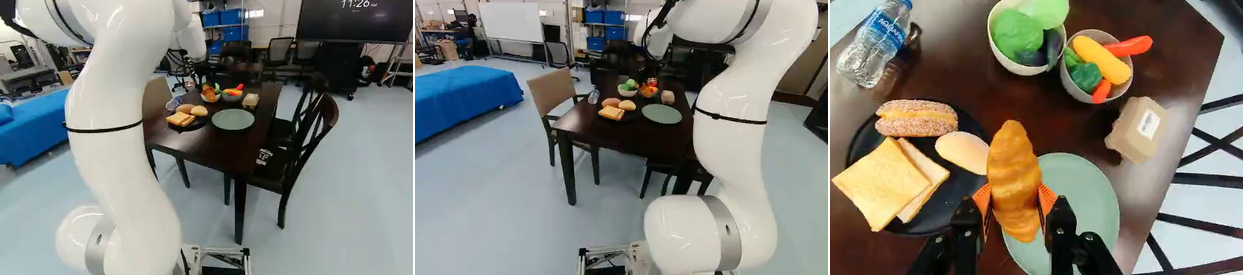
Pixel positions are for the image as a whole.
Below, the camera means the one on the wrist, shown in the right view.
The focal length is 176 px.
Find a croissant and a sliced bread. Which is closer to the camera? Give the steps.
Croissant: at (1013, 163), depth ~ 16.9 cm
Sliced bread: at (881, 185), depth ~ 29.0 cm
Compare the depths: 16.9 < 29.0
Answer: croissant
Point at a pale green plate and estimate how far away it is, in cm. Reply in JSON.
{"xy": [1091, 202], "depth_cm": 38.8}
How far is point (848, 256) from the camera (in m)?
0.299
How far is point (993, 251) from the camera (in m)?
0.344
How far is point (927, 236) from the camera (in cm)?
33.9
